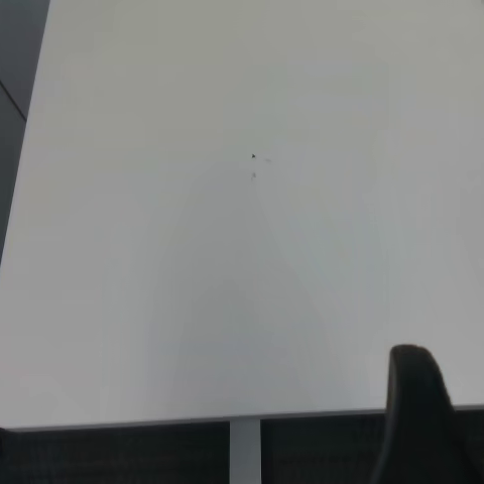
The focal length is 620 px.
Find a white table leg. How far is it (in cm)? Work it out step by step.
Position in the image: (243, 431)
Opposite edges: (230, 451), (260, 451)
Apparent size = 260 - 230 = 30 px
Actual size ≈ 6.3 cm
Distance = focal length · actual size / apparent size = 620 · 6.3 / 30 = 130.2 cm
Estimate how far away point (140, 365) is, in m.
0.505
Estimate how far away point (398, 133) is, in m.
0.594
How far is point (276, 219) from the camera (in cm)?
55.9
